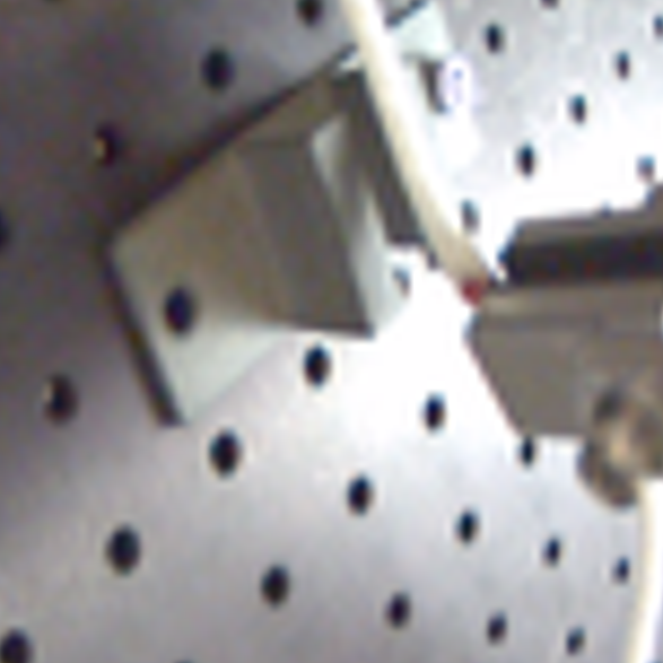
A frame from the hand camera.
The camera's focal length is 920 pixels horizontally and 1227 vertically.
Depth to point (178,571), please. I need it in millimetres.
~169 millimetres.
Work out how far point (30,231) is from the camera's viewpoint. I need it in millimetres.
~149 millimetres.
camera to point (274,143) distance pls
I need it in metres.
~0.159 metres.
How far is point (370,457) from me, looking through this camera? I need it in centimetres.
~19.7 centimetres.
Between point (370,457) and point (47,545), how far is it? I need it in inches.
~2.9 inches.
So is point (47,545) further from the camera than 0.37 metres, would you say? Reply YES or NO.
NO.
